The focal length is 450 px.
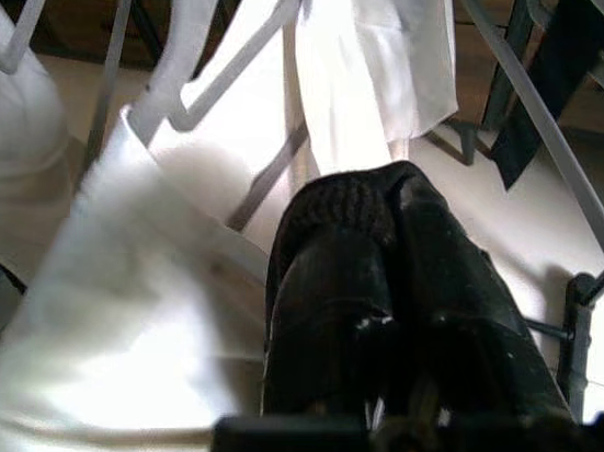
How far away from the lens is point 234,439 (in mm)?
55

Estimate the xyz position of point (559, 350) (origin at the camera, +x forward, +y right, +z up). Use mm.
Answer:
(667, 400, -194)

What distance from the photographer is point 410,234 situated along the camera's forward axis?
67 mm

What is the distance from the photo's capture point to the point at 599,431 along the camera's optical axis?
0.06 metres

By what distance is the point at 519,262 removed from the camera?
0.76m

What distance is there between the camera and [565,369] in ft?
2.10

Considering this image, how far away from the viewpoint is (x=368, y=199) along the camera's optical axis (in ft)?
0.22

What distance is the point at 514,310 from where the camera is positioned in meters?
0.07

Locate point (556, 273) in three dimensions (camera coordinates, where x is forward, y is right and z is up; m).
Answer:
(0.738, 0.435, -0.081)

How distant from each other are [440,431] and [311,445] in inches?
0.68

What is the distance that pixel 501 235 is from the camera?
0.79 metres

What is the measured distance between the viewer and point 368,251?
0.07 m

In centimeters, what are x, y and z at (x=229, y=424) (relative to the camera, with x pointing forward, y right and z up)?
(5.7, -0.9, -2.6)
